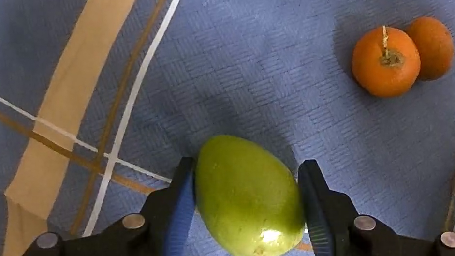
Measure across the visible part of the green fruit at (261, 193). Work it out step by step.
Actual size ≈ 3.5 cm
Opposite edges: (197, 206), (297, 186)
Size in the image = √((297 − 197)² + (206 − 186)²) = 102 px
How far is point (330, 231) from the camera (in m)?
0.07
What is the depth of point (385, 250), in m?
0.06
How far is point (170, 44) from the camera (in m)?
0.14
